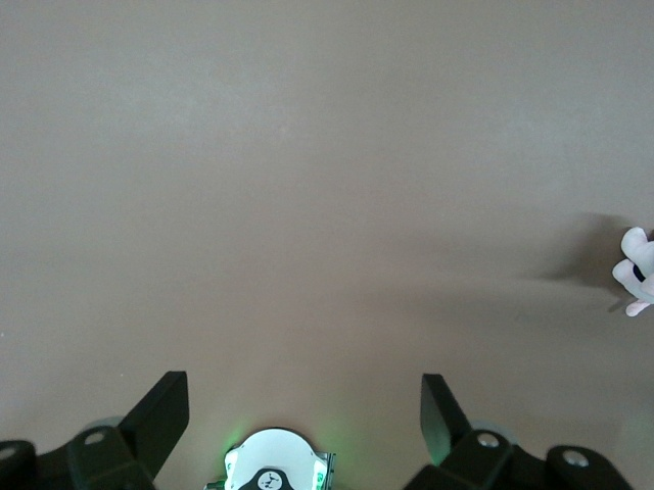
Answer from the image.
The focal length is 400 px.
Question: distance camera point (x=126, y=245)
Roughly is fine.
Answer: Estimated at 64 cm.

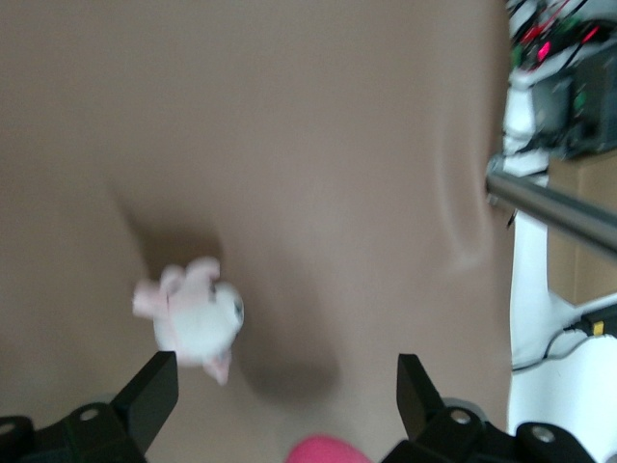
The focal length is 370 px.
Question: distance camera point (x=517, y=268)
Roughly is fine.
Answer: Estimated at 70 cm.

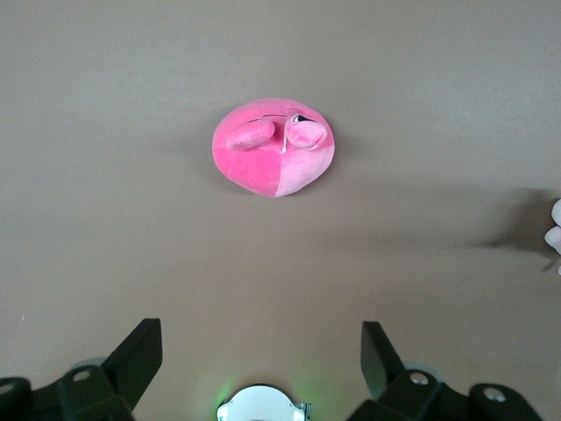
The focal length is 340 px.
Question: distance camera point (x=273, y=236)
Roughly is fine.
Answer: Estimated at 63 cm.

